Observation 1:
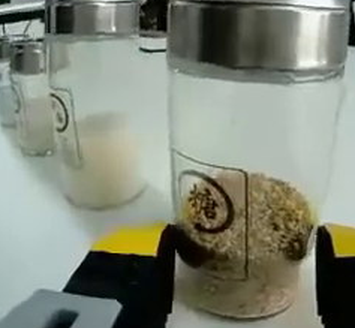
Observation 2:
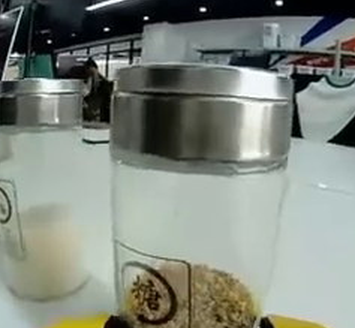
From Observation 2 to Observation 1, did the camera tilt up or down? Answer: Down
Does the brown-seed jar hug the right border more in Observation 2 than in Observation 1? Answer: No
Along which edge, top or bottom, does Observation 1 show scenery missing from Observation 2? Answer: Bottom
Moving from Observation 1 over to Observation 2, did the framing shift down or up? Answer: Up
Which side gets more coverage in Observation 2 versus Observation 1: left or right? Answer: Right
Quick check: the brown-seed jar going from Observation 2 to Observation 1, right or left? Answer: Right
